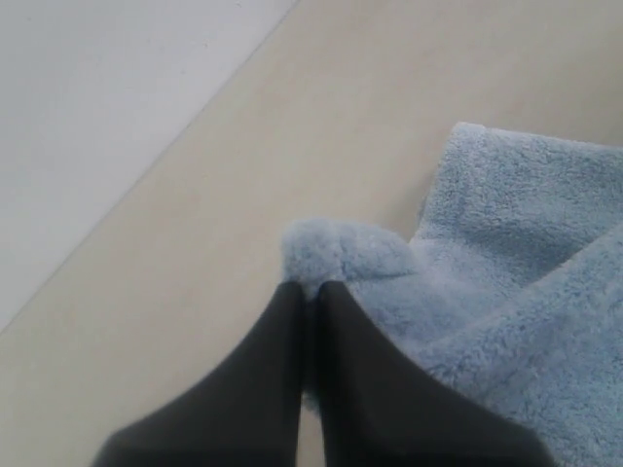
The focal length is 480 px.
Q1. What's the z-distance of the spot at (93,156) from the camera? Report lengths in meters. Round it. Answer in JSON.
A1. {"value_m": 0.54}

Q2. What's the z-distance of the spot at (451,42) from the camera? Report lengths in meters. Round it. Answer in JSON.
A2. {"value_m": 0.37}

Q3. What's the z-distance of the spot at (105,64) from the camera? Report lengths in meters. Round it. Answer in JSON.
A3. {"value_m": 0.48}

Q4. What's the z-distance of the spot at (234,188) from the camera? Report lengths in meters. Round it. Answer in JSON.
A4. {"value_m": 0.48}

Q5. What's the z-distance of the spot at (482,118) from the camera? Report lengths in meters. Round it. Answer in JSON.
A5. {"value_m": 0.32}

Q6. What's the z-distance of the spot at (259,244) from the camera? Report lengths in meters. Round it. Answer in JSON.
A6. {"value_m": 0.42}

